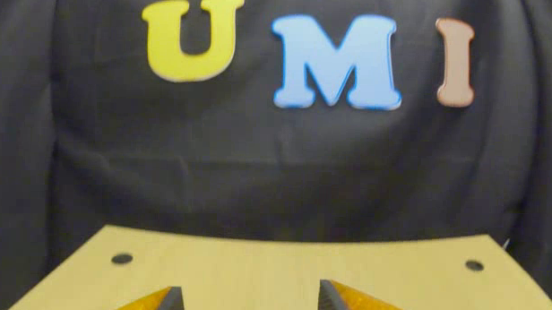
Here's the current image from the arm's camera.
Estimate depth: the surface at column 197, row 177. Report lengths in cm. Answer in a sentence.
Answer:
Relative to the camera, the surface at column 197, row 177 sits at a depth of 93.1 centimetres.
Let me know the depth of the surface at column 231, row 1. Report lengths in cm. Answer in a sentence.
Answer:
The photo places the surface at column 231, row 1 at a depth of 85.7 centimetres.
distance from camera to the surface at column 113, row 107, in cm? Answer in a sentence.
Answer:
The distance from the camera to the surface at column 113, row 107 is 93.3 centimetres.
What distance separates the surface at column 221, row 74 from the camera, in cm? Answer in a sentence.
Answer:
The surface at column 221, row 74 is at a depth of 89.2 centimetres.
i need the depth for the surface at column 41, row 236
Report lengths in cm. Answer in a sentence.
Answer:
The depth at the surface at column 41, row 236 is 94.8 centimetres.
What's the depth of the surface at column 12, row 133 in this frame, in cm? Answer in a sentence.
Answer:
Looking through the camera, the surface at column 12, row 133 is about 81.3 centimetres away.
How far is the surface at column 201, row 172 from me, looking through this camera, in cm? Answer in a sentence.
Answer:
From where the picture was taken, the surface at column 201, row 172 is about 92.8 centimetres away.
